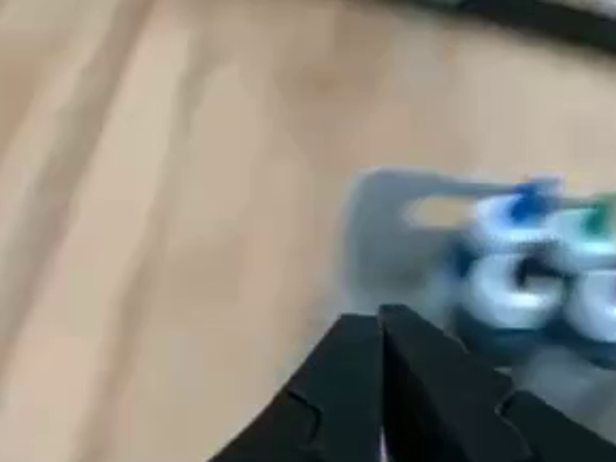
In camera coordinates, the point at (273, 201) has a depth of 15.9 in.
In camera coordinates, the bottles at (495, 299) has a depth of 10.4 in.
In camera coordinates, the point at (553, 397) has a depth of 12.1 in.
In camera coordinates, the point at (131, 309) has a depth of 13.0 in.
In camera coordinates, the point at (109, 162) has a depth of 15.4 in.
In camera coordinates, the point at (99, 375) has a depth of 11.9 in.
